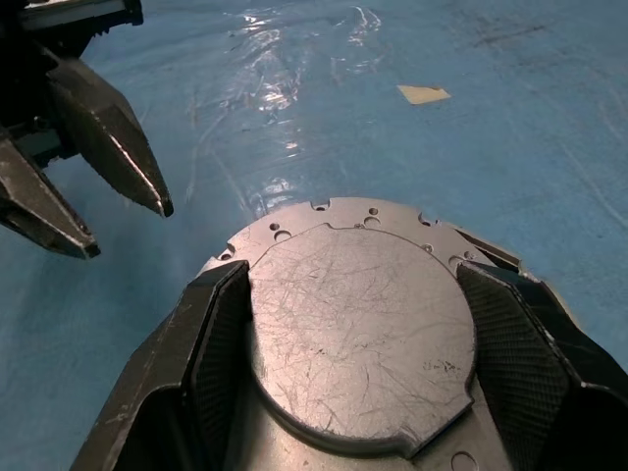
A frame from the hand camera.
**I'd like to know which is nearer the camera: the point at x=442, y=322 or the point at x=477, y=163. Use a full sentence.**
Of the point at x=442, y=322 and the point at x=477, y=163, the one in front from the camera's view is the point at x=442, y=322.

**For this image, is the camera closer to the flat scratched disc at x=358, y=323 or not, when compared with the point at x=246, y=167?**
Yep

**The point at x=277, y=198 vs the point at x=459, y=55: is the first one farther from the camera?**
Nope

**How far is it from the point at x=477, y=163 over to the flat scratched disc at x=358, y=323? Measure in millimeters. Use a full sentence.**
Between the point at x=477, y=163 and the flat scratched disc at x=358, y=323, the distance is 141 millimeters.

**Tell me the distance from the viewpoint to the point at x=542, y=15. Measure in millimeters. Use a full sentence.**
The camera sees the point at x=542, y=15 at a depth of 299 millimeters.

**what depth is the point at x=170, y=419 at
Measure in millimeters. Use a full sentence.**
Along the camera's viewing axis, the point at x=170, y=419 is 61 millimeters out.

